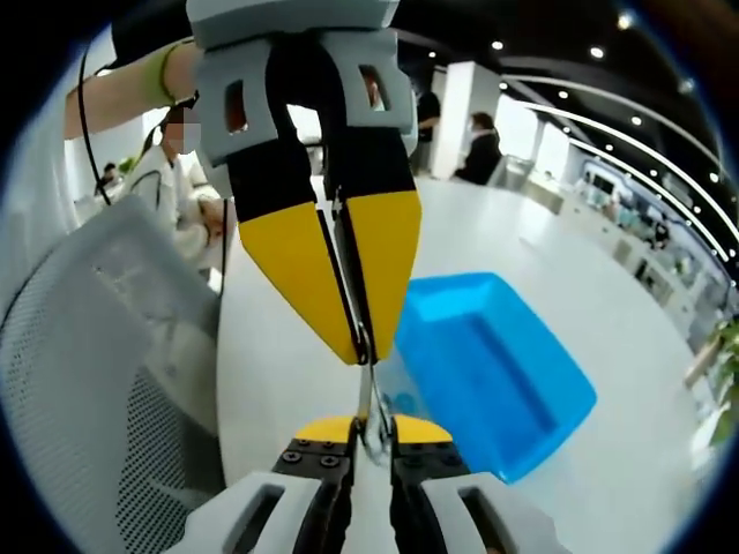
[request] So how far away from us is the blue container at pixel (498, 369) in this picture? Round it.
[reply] 8 inches.
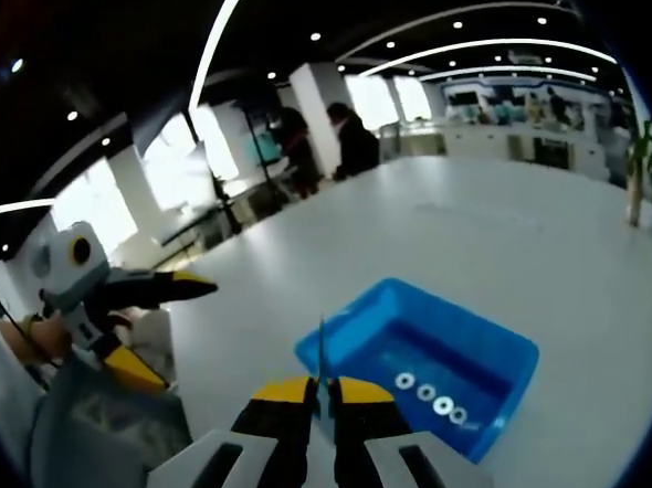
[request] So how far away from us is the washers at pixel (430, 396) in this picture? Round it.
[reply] 6 inches.
